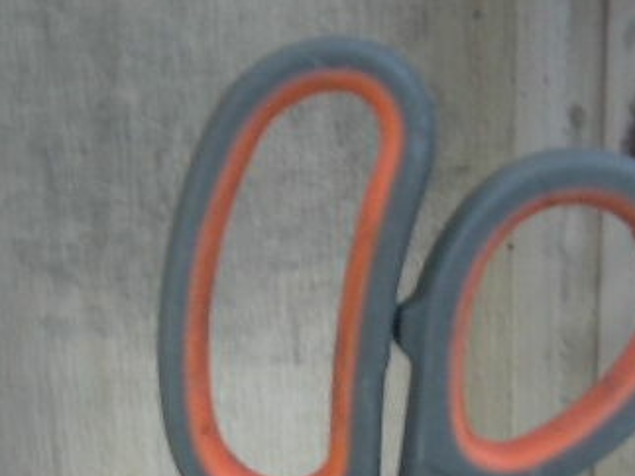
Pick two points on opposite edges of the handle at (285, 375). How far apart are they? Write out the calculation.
True size ≈ 3.4 cm
Endpoints: (159, 360), (381, 387)
Apparent size = √((381 - 159)² + (387 - 360)²) = 224 px
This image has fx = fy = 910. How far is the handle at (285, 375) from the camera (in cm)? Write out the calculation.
Depth = focal length · true size / apparent size = 910 · 3.4 / 224 = 13.8 cm
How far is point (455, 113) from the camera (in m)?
0.255
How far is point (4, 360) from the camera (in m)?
0.256
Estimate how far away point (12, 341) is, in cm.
25.5
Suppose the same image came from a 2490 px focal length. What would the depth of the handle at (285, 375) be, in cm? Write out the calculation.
Depth = focal length · true size / apparent size = 2490 · 3.4 / 224 = 37.8 cm
